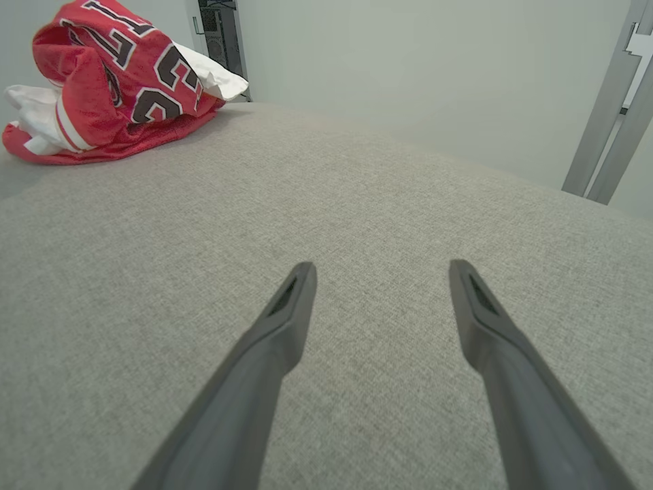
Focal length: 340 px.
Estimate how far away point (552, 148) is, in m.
0.562
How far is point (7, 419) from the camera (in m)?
0.125
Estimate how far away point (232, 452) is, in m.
0.056
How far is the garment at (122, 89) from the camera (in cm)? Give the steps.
True size: about 14.3 cm
Opposite edges: (77, 163), (159, 30)
Size in pixels = sqrt((159 - 77)^2 + (163 - 30)^2) = 156 px
Depth = focal length * true size / size in pixels = 340 * 14.3 / 156 = 31.2 cm
